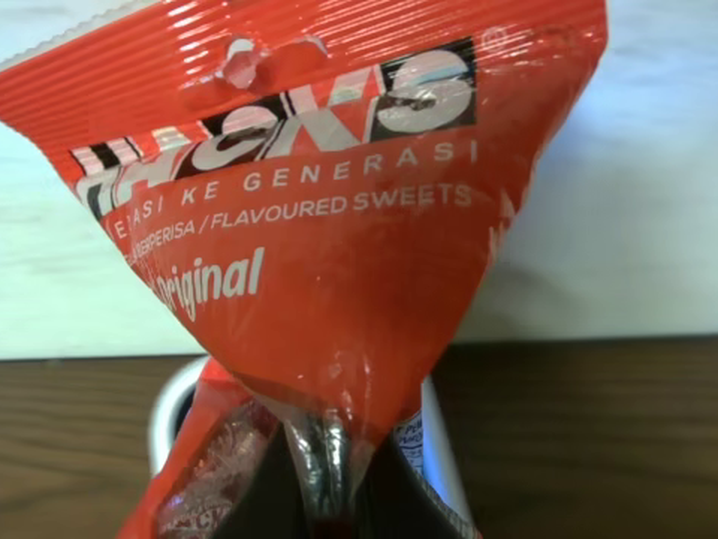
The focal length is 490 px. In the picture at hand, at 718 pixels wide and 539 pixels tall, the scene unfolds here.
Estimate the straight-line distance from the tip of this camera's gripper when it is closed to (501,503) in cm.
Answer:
13.6

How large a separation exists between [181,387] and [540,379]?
15.8 cm

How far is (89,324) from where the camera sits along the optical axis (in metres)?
0.244

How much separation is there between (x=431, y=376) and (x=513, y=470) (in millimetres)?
53

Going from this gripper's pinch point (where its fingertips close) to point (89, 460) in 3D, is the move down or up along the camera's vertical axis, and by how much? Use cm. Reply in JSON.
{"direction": "down", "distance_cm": 6.2}

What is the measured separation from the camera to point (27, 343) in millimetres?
265

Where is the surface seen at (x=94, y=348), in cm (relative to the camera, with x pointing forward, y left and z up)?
(26.5, 15.0, -4.5)

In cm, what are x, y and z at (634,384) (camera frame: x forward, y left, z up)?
(21.9, -11.9, -5.0)

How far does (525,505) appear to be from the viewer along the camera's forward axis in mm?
198

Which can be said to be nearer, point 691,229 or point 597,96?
point 597,96

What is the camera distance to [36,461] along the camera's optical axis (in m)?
0.239

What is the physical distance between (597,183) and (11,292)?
0.255 m

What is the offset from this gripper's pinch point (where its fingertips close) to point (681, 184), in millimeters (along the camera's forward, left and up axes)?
(62, -106, 61)

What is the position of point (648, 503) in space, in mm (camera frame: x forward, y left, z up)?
(192, -110, -89)

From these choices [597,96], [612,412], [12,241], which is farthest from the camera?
[612,412]

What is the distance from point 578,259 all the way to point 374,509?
15.1 cm

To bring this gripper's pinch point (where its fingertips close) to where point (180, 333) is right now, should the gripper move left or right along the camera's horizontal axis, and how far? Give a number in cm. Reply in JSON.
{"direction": "left", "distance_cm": 8.7}

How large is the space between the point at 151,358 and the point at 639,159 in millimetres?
246

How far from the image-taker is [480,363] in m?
0.235

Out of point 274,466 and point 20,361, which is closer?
point 274,466

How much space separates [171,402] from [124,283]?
3.36 inches

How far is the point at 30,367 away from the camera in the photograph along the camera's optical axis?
27.6 centimetres

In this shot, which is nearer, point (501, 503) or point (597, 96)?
point (597, 96)

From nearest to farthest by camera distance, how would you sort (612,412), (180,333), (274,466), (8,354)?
(274,466), (612,412), (180,333), (8,354)

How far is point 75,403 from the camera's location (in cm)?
25.6

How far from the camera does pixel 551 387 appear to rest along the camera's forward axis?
0.224 meters

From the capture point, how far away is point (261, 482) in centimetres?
6.3
